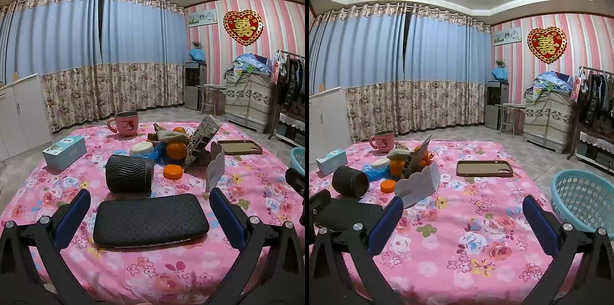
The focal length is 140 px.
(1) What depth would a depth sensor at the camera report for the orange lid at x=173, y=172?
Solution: 11.2 inches
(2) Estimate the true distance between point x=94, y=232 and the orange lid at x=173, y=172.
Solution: 7.2 inches
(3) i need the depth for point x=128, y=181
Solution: 8.7 inches
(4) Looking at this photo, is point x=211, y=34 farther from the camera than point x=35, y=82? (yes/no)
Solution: Yes
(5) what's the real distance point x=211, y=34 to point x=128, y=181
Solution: 129.8 inches
